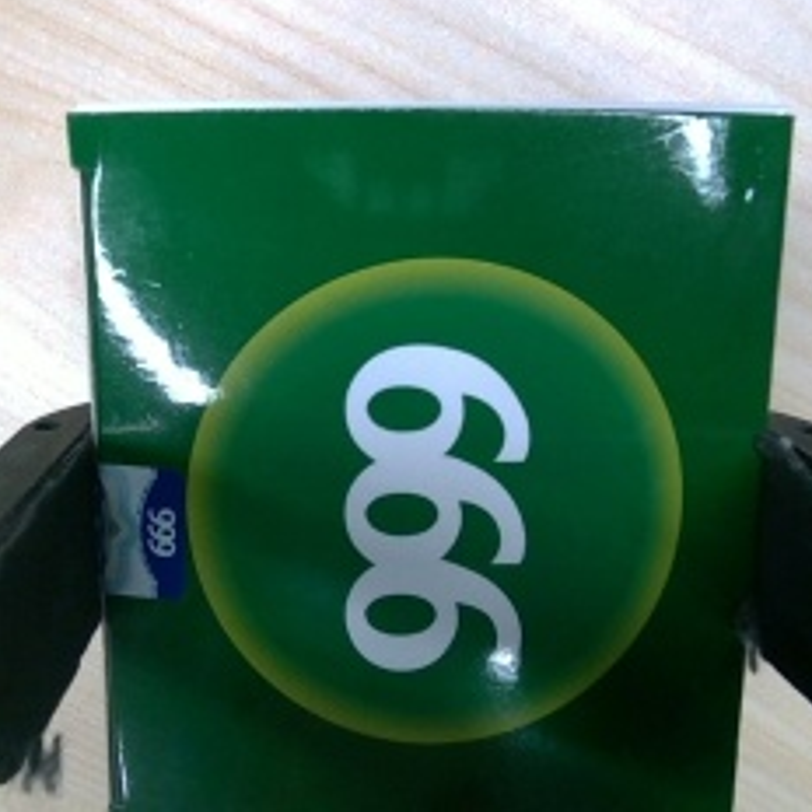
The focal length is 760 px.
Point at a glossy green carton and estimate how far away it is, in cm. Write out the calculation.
Pixel: (435, 299)
Edge pixels: (103, 458), (754, 458)
Apparent span = 754 - 103 = 651 px
Real span ≈ 6.6 cm
Depth = focal length · real span / apparent span = 760 · 6.6 / 651 = 7.7 cm
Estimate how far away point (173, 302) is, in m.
0.074
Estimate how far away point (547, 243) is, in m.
0.073
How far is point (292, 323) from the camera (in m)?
0.074
